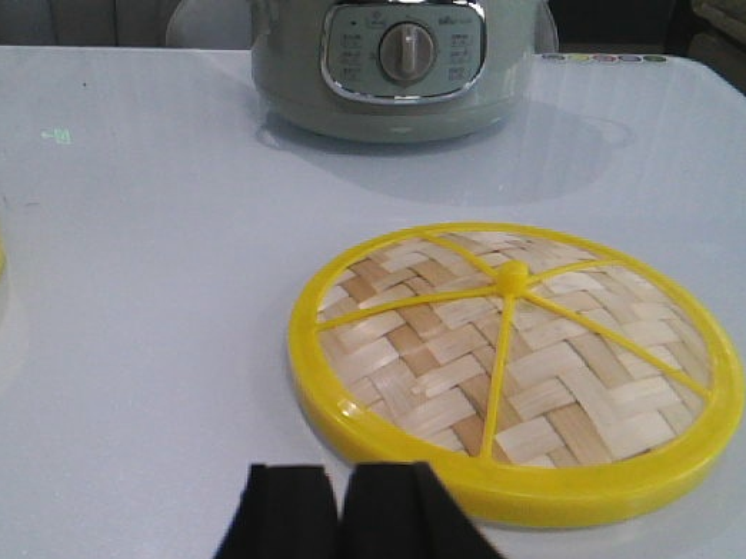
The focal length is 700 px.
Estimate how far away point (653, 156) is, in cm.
58.2
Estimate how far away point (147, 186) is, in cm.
53.2
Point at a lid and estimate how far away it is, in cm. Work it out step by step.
Location: (519, 358)
Edges: (313, 279), (714, 458)
Size in pixels = sqrt((714 - 313)**2 + (458 - 279)**2) = 439 px
Actual size ~ 21.1 cm
Depth = focal length * actual size / size in pixels = 700 * 21.1 / 439 = 33.6 cm
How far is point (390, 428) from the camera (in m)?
0.297
